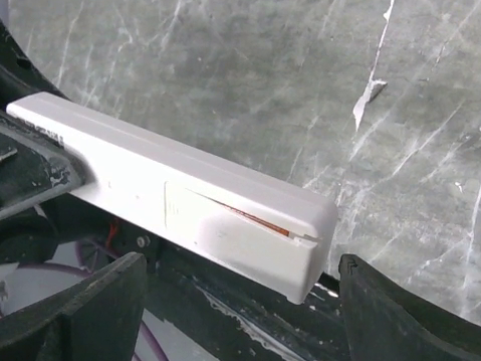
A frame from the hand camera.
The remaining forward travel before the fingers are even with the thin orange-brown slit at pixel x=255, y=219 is 1.0 centimetres.
